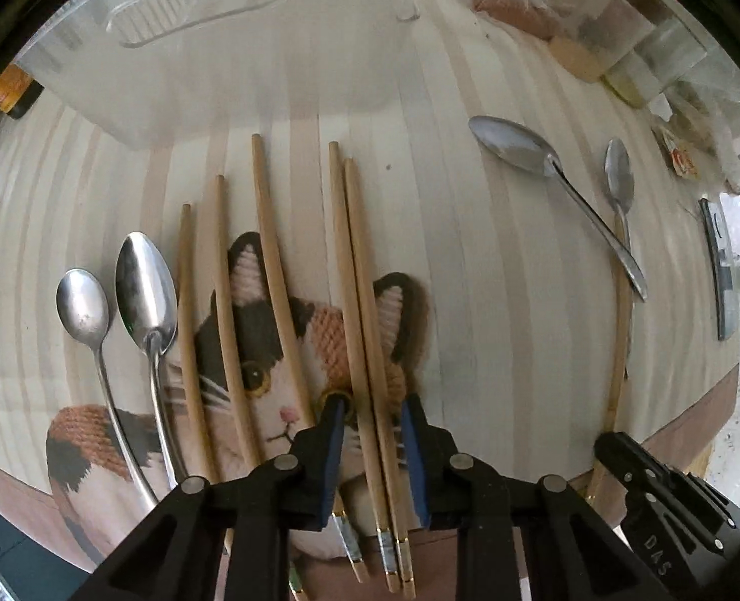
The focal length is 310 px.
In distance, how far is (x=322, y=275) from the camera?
4.95 inches

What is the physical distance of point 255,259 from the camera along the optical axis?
0.12 metres

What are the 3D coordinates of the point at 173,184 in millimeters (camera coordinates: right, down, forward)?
(-97, -59, 123)

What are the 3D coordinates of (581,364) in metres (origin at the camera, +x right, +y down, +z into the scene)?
(0.112, 0.032, 0.133)

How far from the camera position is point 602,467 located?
127mm

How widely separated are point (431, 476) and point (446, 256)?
9.1 cm

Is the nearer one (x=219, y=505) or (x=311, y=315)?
(x=219, y=505)

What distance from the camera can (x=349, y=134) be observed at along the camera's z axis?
0.432 ft

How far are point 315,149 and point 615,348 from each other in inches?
7.59

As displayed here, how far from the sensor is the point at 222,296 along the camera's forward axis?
0.391 feet

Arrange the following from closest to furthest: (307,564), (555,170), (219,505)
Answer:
(219,505), (307,564), (555,170)

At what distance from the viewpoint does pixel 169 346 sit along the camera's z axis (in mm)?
118

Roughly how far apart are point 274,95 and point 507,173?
12.6 cm

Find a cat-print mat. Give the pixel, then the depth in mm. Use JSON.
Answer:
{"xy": [268, 363], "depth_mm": 121}

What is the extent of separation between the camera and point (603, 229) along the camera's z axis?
0.14 meters

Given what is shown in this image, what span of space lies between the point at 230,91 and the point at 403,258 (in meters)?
0.13

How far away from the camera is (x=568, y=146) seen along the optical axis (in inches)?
5.67

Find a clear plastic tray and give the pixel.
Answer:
(207, 55)

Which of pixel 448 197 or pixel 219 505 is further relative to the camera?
pixel 448 197
